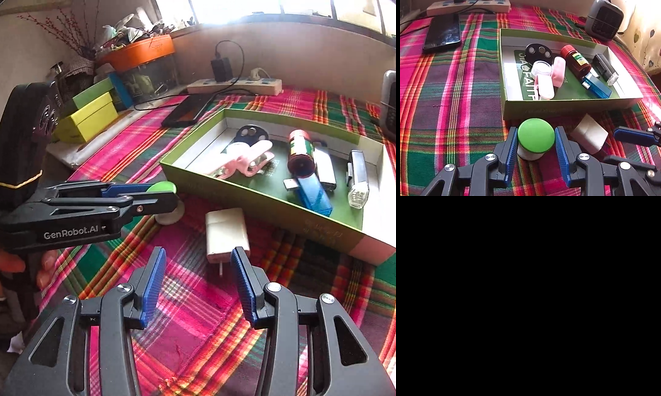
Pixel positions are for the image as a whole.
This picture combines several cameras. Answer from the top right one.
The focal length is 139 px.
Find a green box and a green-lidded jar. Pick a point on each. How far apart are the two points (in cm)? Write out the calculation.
Green box: at (558, 106), depth ≈ 14.3 cm
Green-lidded jar: at (536, 136), depth ≈ 10.3 cm
Offset across the image ≈ 3.1 cm
Depth offset = 14.3 − 10.3 = 4.0 cm
Straight-line distance = √(offset across the image² + depth offset²) = √(3.1² + 4.0²) = 5.1 cm
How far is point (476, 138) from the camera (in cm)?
12.6
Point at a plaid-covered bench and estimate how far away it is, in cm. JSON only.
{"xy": [423, 99], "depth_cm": 13.2}
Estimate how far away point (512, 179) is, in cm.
11.2
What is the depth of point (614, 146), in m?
0.163
